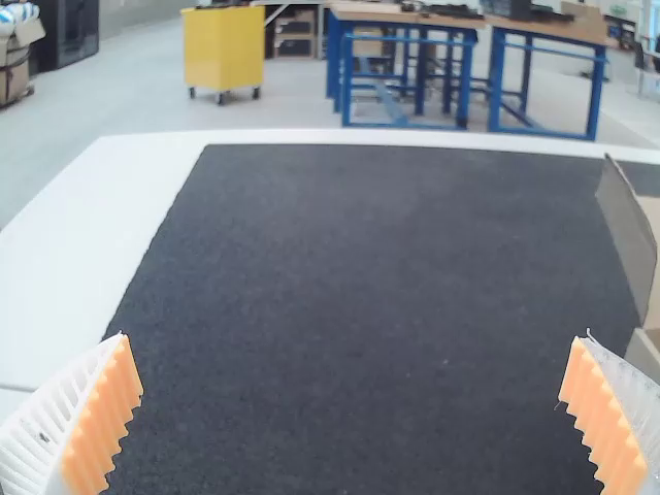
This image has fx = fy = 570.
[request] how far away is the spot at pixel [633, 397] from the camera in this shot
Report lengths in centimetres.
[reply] 9.9cm
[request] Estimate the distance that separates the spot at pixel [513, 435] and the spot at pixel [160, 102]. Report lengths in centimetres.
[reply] 443.7cm
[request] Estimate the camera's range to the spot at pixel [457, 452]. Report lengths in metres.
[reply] 0.354m
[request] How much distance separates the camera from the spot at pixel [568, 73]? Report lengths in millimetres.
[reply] 5924mm
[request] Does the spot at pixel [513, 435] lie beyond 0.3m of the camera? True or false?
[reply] true
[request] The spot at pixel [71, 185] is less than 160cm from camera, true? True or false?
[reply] true
